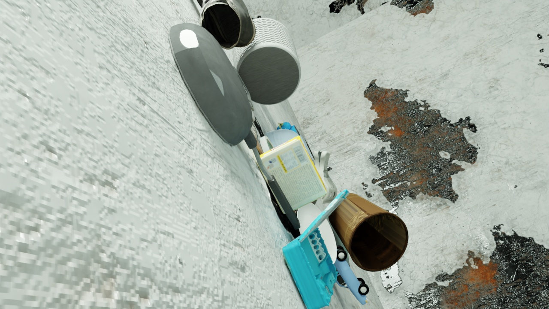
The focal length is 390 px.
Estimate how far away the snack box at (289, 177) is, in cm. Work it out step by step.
Edges: (279, 145), (308, 203)
Physical span ≈ 11.2 cm
Span in pixels = sqrt((308 - 279)^2 + (203 - 145)^2) = 65 px
Distance = focal length * physical span / span in pixels = 390 * 11.2 / 65 = 67.2 cm
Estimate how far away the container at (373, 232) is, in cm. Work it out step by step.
Edges: (337, 207), (398, 261)
Physical span ≈ 18.3 cm
Span in pixels = sqrt((398 - 337)^2 + (261 - 207)^2) = 81 px
Distance = focal length * physical span / span in pixels = 390 * 18.3 / 81 = 88.1 cm
